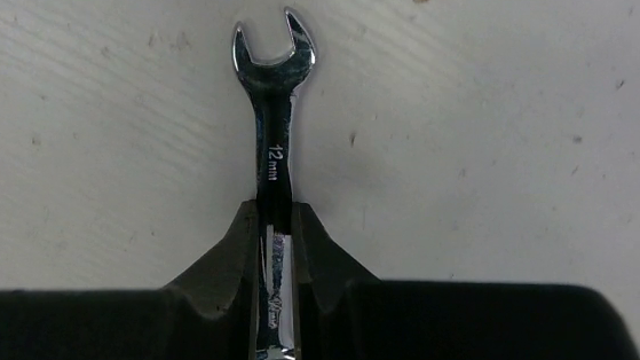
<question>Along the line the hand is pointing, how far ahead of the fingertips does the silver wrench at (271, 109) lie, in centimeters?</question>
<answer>1.3</answer>
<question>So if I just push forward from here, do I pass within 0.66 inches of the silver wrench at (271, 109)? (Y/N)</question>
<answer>N</answer>
